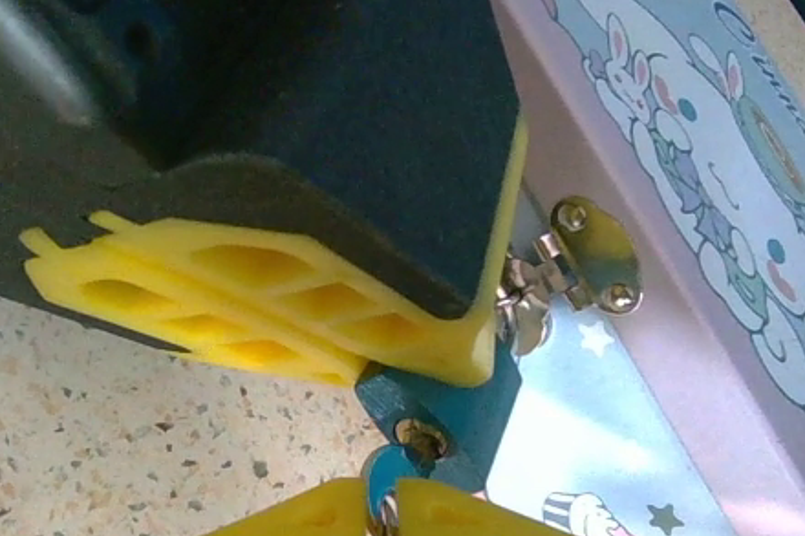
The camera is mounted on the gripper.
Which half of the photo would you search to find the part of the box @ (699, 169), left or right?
Right.
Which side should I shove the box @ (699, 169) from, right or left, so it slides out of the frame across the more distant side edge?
Right.
